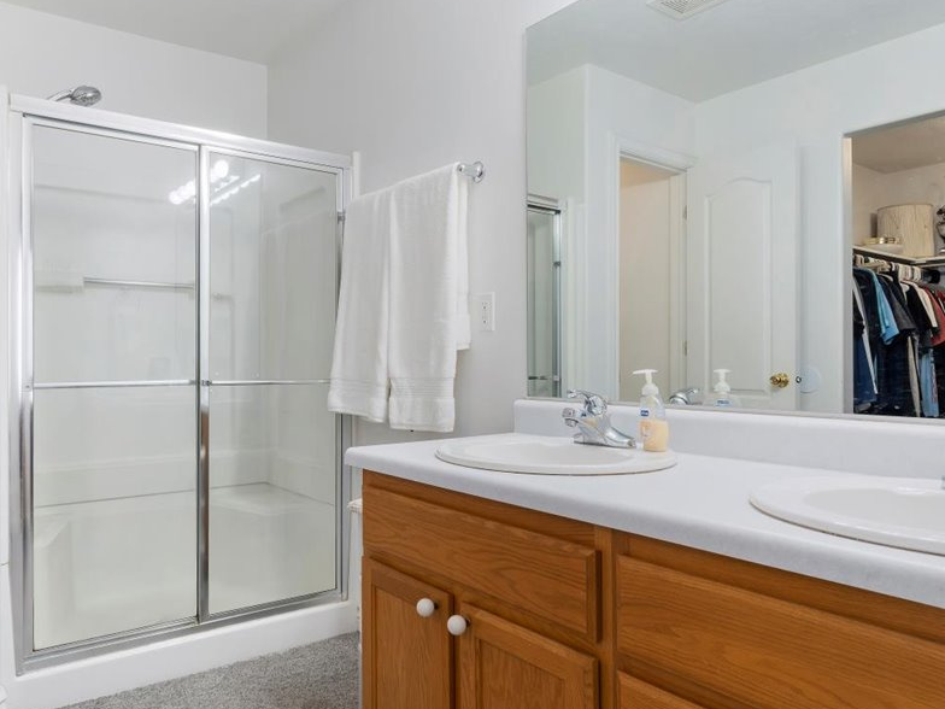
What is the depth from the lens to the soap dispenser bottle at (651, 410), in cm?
145.6
